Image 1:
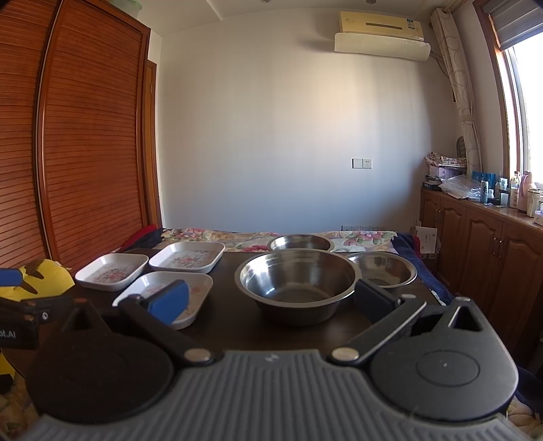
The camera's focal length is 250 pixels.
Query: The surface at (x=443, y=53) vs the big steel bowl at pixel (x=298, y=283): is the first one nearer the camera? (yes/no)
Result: no
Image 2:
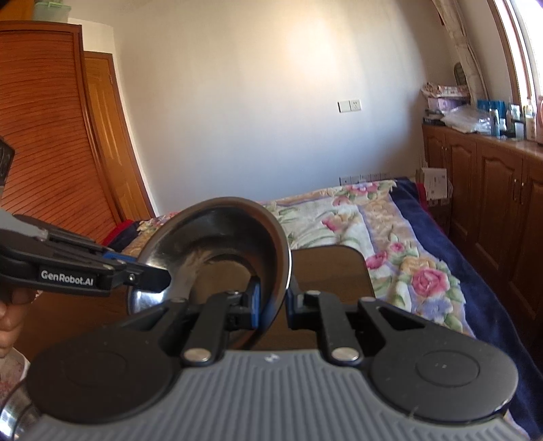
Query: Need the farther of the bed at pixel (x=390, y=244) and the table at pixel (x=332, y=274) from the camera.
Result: bed
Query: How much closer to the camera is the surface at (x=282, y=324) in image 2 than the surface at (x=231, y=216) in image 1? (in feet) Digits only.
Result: 6.9
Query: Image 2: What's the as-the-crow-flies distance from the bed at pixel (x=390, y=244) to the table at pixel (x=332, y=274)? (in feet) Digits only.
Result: 1.9
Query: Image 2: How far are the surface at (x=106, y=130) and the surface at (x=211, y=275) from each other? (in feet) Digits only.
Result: 7.5
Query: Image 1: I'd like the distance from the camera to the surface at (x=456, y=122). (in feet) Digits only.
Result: 6.0
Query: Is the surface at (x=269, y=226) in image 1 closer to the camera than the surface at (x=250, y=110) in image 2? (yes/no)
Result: no
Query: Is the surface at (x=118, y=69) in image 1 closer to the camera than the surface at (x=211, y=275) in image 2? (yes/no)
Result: no
